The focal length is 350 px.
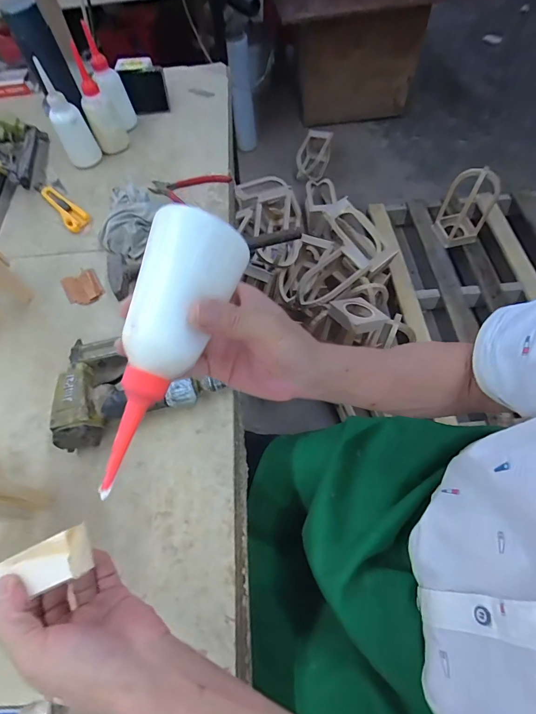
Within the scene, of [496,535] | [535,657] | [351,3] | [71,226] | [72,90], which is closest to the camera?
[535,657]

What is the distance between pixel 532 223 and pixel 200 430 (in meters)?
1.558

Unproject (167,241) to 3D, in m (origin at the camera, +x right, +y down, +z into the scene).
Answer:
(-0.062, -0.070, 0.220)

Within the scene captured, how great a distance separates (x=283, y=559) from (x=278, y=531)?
42mm

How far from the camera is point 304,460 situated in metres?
0.517

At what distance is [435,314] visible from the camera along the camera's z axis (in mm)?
1316

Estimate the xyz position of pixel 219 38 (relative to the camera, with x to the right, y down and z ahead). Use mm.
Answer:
(-174, -1131, 1324)

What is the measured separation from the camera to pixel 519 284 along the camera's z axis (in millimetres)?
1261

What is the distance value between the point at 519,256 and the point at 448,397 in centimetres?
129.3

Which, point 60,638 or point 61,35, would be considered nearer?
point 60,638

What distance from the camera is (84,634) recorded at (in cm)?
21.3

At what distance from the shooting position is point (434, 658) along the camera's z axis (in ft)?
0.875

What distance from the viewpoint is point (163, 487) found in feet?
1.353

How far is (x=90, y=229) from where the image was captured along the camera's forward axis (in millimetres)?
649

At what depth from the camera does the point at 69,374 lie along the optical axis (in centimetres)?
45.3

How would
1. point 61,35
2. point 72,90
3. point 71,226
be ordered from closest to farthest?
point 71,226
point 72,90
point 61,35

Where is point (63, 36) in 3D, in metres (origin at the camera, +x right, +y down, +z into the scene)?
(-0.470, -0.734, 0.851)

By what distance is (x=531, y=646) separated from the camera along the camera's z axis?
20.7 cm

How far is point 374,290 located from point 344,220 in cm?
32.6

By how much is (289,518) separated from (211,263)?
444 mm

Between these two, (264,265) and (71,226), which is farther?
(264,265)

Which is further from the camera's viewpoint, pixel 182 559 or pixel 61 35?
pixel 61 35

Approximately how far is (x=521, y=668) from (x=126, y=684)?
241 mm
